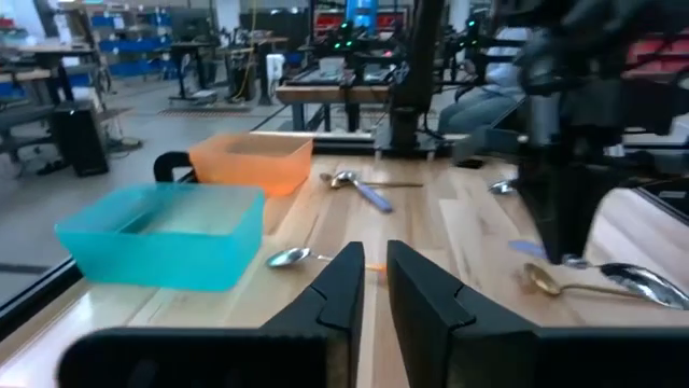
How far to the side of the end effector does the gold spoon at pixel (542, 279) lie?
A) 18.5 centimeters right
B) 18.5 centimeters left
A
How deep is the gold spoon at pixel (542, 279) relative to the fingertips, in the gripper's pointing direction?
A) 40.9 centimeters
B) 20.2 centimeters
B
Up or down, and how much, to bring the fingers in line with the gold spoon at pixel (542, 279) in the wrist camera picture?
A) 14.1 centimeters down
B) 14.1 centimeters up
A
